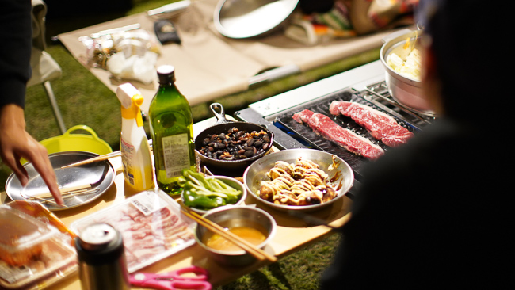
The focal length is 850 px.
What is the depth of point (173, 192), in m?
1.754
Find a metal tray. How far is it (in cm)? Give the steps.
Pixel: (65, 181)
Edges: (5, 190), (115, 173)
Span in the image = √((115 - 5)² + (190 - 173)²) = 111 px
Actual span ≈ 23.6 cm
Distance = focal length × actual span / span in the image = 850 × 23.6 / 111 = 180.7 cm
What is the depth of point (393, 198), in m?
1.278
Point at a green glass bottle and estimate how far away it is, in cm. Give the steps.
Pixel: (170, 131)
Edges: (167, 65), (173, 193)
Span in the image = √((173 - 167)² + (193 - 65)²) = 128 px
Actual span ≈ 26.2 cm
Distance = focal length × actual span / span in the image = 850 × 26.2 / 128 = 174.0 cm
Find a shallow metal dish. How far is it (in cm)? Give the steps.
Pixel: (291, 157)
Edges: (244, 176), (353, 173)
Span in the image = √((353 - 244)² + (176 - 173)²) = 109 px
Actual span ≈ 23.5 cm
Distance = focal length × actual span / span in the image = 850 × 23.5 / 109 = 183.3 cm
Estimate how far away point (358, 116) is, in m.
2.038
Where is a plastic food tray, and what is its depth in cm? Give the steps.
Pixel: (145, 227)
Edges: (72, 223), (192, 233)
Span in the image = √((192 - 72)² + (233 - 223)²) = 120 px
Actual span ≈ 23.6 cm
Distance = focal length × actual span / span in the image = 850 × 23.6 / 120 = 167.2 cm
